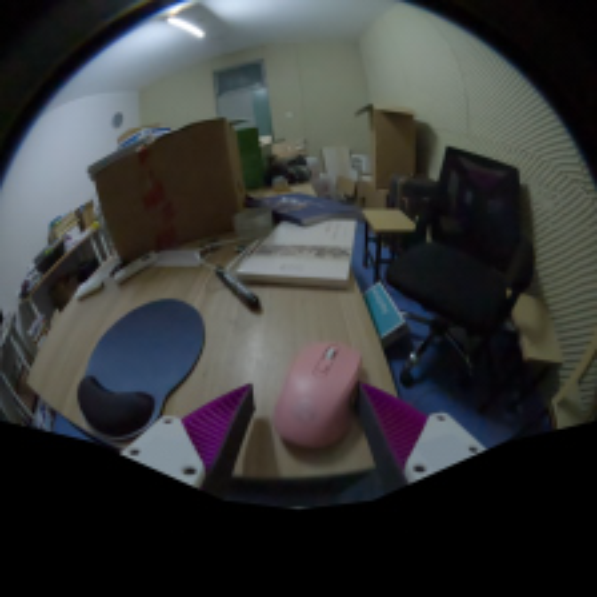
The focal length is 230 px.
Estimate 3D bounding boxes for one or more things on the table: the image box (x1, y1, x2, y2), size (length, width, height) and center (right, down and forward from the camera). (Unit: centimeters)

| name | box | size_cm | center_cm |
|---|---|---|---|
| pink computer mouse | [275, 341, 362, 448] | [8.4, 5.4, 5.2] | [1.8, 8.0, 17.4] |

